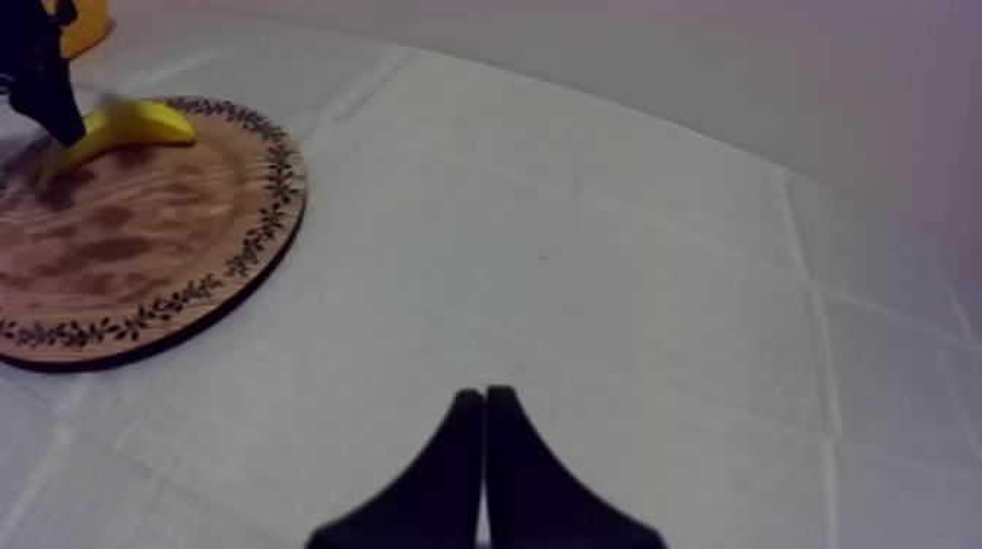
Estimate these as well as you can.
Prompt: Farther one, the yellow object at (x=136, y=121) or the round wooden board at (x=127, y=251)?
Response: yellow object

